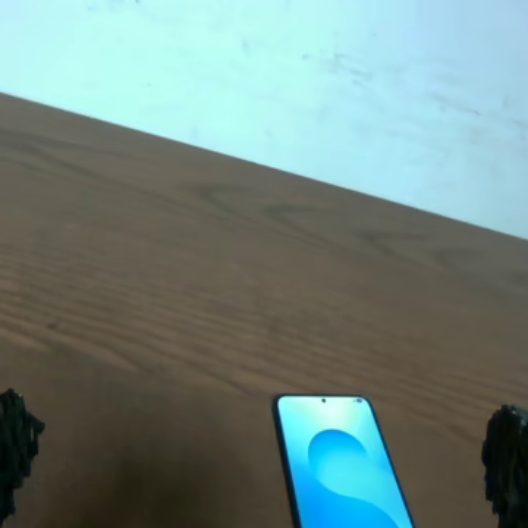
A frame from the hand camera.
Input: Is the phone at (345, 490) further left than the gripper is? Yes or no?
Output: no
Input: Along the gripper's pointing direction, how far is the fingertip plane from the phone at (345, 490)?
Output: 13.3 cm
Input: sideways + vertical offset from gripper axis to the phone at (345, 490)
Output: right by 5.4 cm, down by 18.5 cm
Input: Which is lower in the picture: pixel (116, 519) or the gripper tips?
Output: pixel (116, 519)
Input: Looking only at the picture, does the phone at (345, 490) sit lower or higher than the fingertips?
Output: lower
